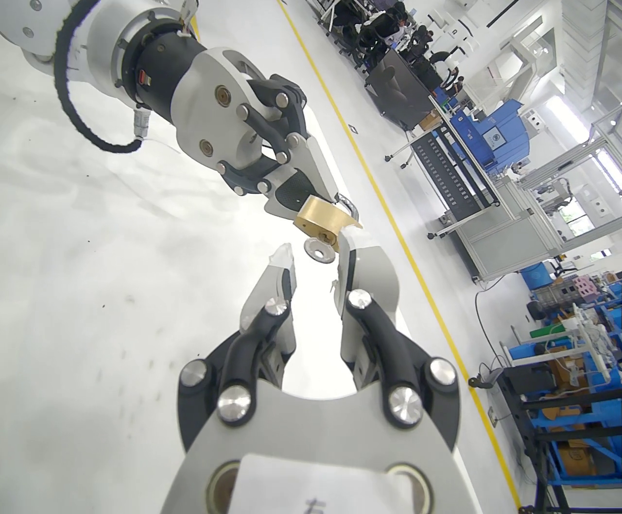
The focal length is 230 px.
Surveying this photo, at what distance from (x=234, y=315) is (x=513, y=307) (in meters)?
4.420

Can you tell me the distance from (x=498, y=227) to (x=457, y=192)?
0.702m

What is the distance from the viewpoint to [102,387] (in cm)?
17.3

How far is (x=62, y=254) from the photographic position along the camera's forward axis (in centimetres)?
19.6

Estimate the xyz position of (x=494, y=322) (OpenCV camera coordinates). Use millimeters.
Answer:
(2106, 936, 2573)

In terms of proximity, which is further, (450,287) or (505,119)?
(505,119)

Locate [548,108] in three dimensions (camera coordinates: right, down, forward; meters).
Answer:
(5.333, -2.991, 4.784)

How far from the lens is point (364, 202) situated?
202.7 centimetres

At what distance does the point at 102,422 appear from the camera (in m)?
0.163

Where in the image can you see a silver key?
[317, 250]

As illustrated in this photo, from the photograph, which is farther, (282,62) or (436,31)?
(436,31)

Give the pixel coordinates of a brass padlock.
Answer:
(325, 219)

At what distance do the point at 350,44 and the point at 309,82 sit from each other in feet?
8.897

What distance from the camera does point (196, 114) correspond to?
0.164 m

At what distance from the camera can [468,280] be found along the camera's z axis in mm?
2666

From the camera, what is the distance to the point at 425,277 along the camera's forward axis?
205.1 centimetres

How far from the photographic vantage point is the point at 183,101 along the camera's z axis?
15.8cm

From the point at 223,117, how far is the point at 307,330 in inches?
10.39

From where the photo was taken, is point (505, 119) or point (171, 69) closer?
point (171, 69)
